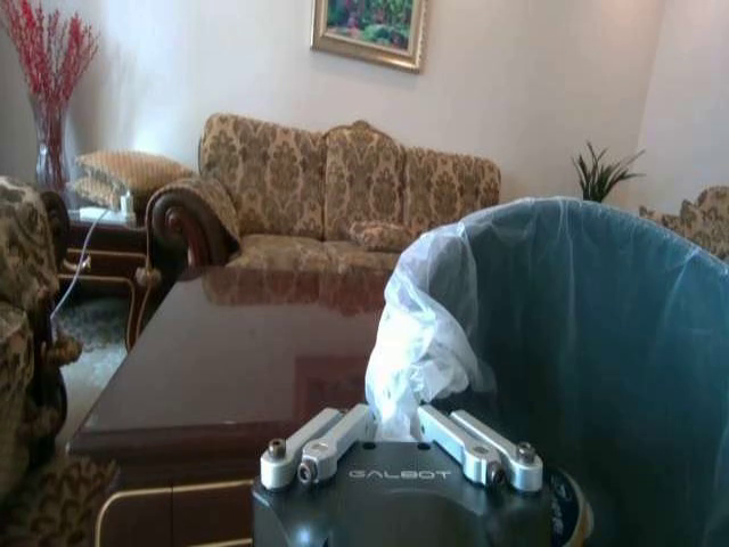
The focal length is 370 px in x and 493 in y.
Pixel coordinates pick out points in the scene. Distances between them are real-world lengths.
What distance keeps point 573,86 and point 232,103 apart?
2710 mm

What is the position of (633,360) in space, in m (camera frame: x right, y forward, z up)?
(0.177, 0.246, -0.043)

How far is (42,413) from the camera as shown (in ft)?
3.696

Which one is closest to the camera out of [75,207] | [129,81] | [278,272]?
[278,272]

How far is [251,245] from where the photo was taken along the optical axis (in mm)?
1927

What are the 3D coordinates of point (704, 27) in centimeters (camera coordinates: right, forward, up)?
(256.5, 283.4, 140.9)

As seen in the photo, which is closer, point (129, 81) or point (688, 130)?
point (129, 81)

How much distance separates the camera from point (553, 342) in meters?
0.261

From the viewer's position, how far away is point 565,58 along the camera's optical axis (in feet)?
9.898

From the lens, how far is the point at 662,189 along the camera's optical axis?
313.3 cm

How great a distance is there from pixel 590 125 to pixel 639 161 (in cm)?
56.1

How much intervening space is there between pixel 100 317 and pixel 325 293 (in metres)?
1.643

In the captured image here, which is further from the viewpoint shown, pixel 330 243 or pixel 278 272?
pixel 330 243

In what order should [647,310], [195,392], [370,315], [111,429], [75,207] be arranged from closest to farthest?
[647,310], [111,429], [195,392], [370,315], [75,207]

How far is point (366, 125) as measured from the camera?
260.5 cm

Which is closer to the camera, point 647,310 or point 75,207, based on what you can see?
point 647,310

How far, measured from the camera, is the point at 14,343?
0.919 metres

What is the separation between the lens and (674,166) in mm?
3042

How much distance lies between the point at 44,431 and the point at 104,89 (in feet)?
5.818

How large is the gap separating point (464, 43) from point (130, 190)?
2.353m

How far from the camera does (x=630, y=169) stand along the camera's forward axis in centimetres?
337.9

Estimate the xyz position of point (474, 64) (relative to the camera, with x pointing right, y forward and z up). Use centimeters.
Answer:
(80.9, 284.2, 121.2)

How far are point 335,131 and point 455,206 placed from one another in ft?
2.993
